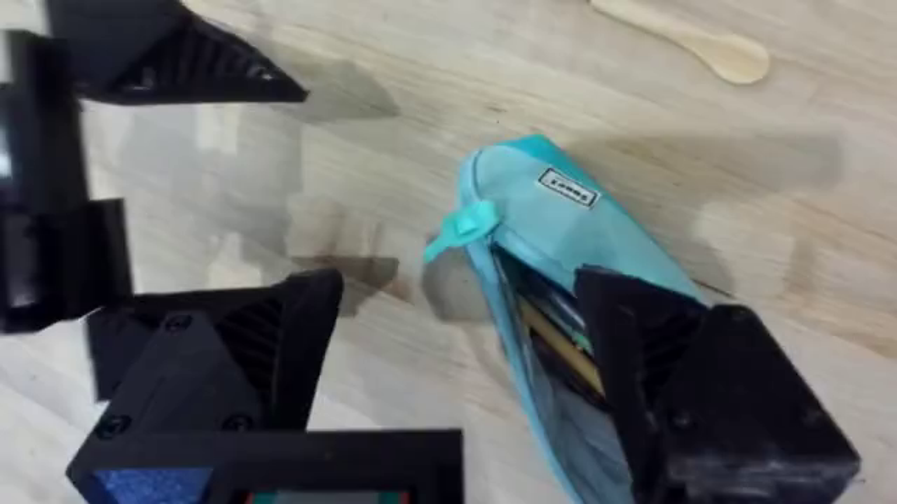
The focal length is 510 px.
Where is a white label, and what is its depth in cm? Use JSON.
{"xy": [571, 189], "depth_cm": 28.4}
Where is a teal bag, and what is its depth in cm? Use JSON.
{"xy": [540, 214], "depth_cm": 25.8}
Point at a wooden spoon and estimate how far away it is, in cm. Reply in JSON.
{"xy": [730, 53], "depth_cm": 29.9}
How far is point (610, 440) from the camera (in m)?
0.29
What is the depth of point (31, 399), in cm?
45.5
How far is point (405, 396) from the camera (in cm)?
36.7
